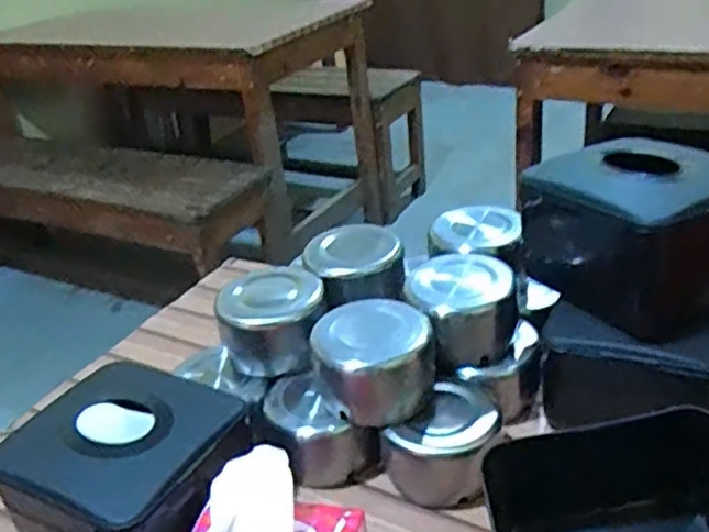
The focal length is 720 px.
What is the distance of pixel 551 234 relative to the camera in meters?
0.561

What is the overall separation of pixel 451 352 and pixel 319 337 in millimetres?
105

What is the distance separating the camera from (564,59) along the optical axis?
147.3cm

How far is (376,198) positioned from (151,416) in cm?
195.3

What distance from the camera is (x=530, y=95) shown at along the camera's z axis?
59.77 inches

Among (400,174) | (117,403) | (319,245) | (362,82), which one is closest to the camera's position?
(117,403)

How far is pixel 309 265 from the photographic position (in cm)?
59.3

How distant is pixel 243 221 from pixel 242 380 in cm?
123.8

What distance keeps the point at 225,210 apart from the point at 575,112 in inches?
32.19

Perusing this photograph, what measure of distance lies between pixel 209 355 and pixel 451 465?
213 mm

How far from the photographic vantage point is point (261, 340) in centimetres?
53.0

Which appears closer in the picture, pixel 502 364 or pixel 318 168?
pixel 502 364

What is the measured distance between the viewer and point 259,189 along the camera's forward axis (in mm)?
1735

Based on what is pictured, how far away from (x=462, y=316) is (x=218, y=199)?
1.245 m

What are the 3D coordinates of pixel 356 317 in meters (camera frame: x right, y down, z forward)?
(0.001, 0.035, 0.490)

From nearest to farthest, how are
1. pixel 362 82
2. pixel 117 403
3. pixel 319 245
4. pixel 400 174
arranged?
1. pixel 117 403
2. pixel 319 245
3. pixel 362 82
4. pixel 400 174

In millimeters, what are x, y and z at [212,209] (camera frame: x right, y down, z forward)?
(-331, -132, 1689)

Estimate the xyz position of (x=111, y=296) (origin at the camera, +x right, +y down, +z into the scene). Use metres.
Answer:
(-0.764, 0.095, 2.277)

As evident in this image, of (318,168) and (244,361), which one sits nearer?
(244,361)

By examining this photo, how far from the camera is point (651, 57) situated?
1.400 meters

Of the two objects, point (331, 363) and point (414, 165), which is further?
point (414, 165)

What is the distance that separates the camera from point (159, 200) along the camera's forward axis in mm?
1974

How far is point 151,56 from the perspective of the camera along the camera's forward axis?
1806 millimetres
